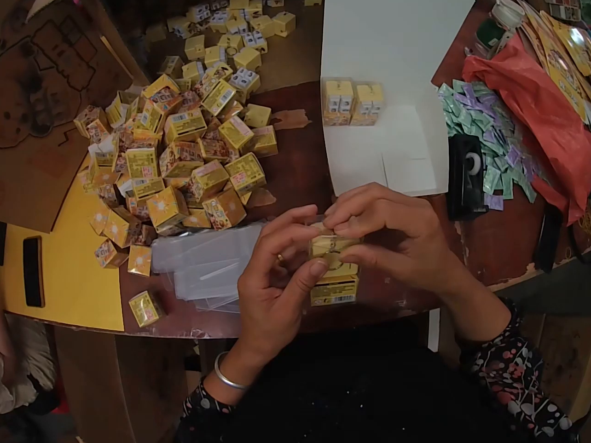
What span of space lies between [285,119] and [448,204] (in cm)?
34.2

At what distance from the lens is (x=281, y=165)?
0.490m

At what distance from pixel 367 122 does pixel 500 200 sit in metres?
0.326

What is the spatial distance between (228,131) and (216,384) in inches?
13.72

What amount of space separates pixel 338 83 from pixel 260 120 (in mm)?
146

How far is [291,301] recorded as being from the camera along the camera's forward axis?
24.6 centimetres

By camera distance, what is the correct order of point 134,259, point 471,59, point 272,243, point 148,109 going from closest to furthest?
1. point 272,243
2. point 148,109
3. point 134,259
4. point 471,59

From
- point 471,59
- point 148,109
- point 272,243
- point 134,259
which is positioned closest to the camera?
point 272,243

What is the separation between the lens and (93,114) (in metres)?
0.395

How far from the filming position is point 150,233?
0.430 metres

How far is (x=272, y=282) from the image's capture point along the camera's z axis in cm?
28.3

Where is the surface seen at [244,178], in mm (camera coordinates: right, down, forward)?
(-75, -64, 409)

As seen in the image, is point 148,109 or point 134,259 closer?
point 148,109

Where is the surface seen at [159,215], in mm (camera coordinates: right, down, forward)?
(-197, -7, 376)

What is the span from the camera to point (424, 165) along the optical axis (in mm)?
480

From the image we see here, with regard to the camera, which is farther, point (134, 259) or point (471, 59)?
point (471, 59)

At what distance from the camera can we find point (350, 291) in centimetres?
28.0

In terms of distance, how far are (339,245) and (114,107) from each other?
48.2 centimetres

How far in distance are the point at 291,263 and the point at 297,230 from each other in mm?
70

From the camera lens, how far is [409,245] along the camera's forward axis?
234 mm

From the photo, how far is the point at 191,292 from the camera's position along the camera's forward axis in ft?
1.311

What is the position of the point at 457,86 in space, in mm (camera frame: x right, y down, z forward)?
(372, -302, 510)

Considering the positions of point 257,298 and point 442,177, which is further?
point 442,177
